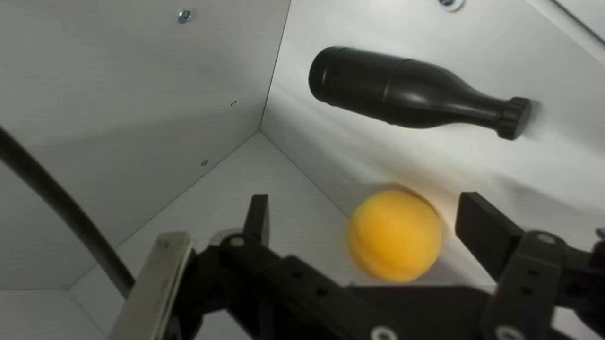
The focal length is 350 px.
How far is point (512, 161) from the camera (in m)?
0.178
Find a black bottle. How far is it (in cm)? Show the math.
Pixel: (410, 87)
Edges: (309, 71), (530, 119)
Size in the image = √((530 - 309)² + (119 - 71)²) = 226 px
True size ≈ 12.0 cm
Depth = focal length · true size / size in the image = 350 · 12.0 / 226 = 18.6 cm
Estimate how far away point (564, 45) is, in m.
0.132
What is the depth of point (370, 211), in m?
0.255
